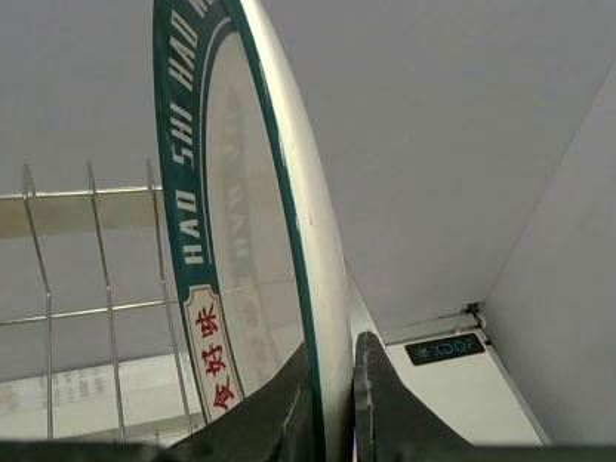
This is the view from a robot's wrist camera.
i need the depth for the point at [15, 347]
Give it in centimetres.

around 60.6 centimetres

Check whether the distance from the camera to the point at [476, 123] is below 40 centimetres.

no

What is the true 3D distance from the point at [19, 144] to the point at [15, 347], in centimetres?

around 25.0 centimetres

